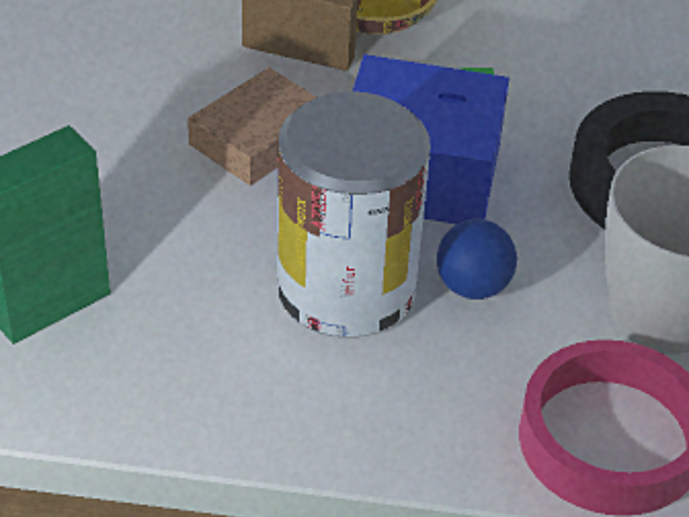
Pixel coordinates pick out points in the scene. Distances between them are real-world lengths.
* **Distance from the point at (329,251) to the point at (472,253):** 8cm
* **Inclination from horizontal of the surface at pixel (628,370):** 90 deg
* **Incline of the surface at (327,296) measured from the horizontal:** 90 deg
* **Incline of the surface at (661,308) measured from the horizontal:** 80 deg
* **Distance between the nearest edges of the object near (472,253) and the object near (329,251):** 1cm
